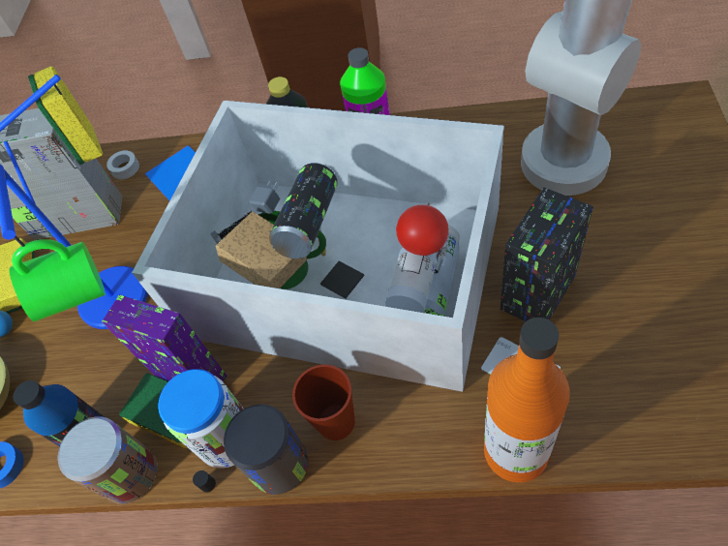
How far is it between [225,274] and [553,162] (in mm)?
515

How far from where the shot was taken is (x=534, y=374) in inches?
21.58

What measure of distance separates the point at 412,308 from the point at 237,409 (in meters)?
0.241

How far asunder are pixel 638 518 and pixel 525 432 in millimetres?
1019

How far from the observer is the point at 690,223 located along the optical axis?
2.975 ft

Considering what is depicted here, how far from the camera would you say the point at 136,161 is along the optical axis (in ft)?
3.646

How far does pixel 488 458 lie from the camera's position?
74.7 centimetres

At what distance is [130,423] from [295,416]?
0.736 ft

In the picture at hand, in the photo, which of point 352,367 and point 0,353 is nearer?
point 352,367

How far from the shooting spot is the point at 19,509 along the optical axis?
81.2 cm

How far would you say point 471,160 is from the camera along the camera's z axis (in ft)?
2.878

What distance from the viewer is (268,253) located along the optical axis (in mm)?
795

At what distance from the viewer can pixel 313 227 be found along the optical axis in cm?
77.2

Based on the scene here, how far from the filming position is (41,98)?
27.60 inches

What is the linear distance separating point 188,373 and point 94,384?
246 mm

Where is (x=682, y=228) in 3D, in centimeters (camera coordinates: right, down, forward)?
(44.9, -6.2, 90.3)

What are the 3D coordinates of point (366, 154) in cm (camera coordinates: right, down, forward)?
(0.3, -17.1, 92.4)

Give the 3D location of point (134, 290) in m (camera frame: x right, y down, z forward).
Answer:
(-0.342, 0.027, 0.955)

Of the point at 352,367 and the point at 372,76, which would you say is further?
the point at 372,76

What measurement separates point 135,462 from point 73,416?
3.71 inches
